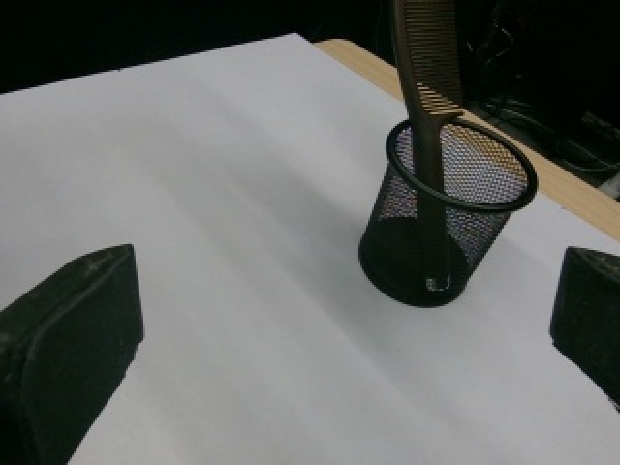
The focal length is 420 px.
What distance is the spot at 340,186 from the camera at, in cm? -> 36.6 cm
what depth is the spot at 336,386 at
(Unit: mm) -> 244 mm
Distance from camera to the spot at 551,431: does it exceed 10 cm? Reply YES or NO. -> YES
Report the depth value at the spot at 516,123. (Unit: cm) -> 171.1 cm
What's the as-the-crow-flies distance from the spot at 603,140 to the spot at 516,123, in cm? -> 35.3 cm
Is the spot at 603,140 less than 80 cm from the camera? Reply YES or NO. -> NO
